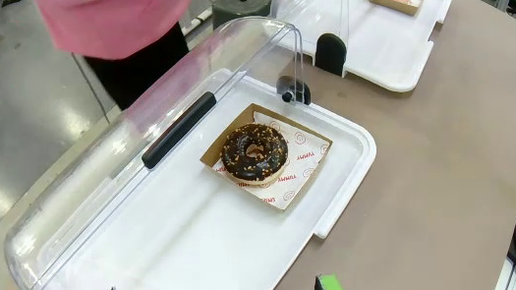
To grasp the chocolate donut, what opening width is needed? Write numbers in words.
nine centimetres

Depth to the chocolate donut, please. Write numbers in words.
forty-nine centimetres

How far does the pink hoodie lie from the point of view of this shot? Write numbers in words.
fifty-six centimetres

